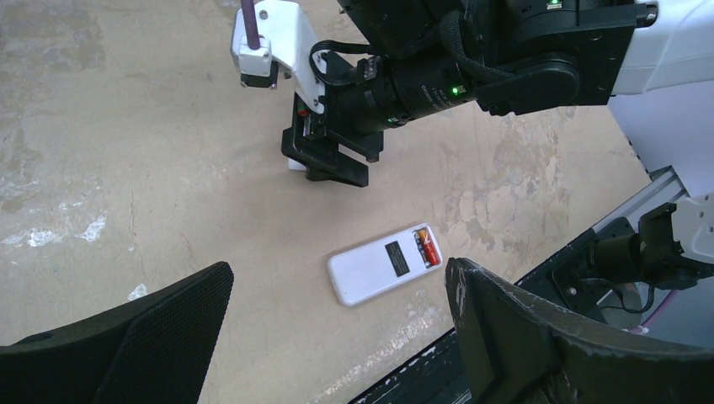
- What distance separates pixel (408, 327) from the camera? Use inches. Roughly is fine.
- Roughly 16 in from the viewpoint.
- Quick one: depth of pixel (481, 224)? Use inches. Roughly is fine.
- Pixel (481, 224) sits about 18 in away.
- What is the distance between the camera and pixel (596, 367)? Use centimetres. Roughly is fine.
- Maybe 6 cm.
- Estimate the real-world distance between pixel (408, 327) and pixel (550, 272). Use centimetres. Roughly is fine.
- My estimate is 23 cm.
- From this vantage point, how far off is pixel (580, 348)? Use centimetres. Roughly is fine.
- Maybe 7 cm.
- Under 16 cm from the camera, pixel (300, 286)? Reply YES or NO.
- NO
